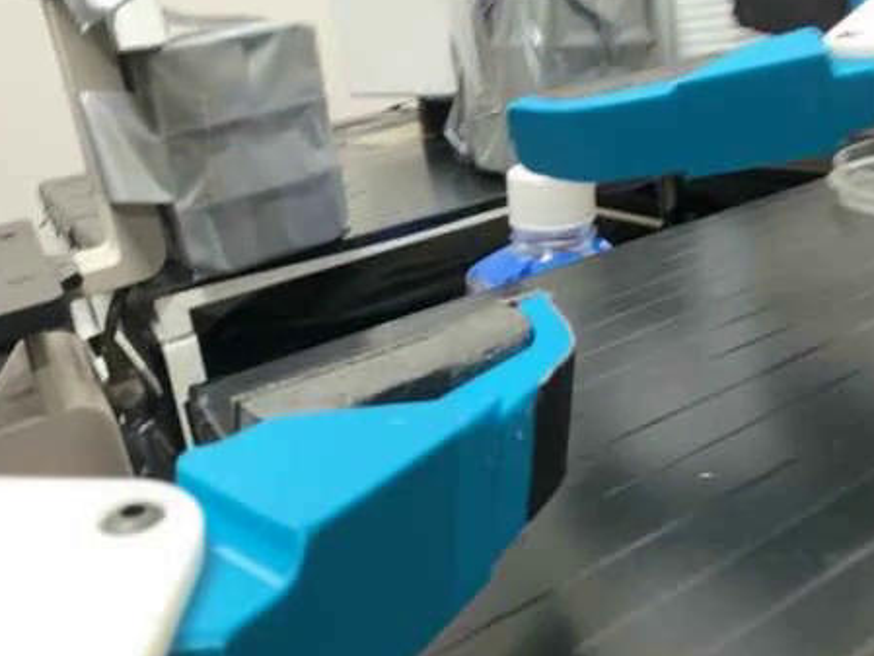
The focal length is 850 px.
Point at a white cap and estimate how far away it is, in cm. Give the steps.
Pixel: (546, 205)
Edge pixels: (509, 198), (594, 198)
Apparent size = 594 - 509 = 85 px
True size ≈ 3.9 cm
Depth = focal length * true size / apparent size = 850 * 3.9 / 85 = 39.0 cm
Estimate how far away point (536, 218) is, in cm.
38.7
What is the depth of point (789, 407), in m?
0.220
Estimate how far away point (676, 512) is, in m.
0.184
